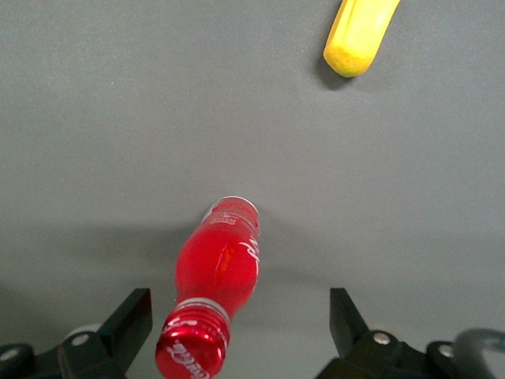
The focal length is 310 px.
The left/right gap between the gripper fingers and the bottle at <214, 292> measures 0.3 inches left.
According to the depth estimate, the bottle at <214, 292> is 5.2 inches from the camera.
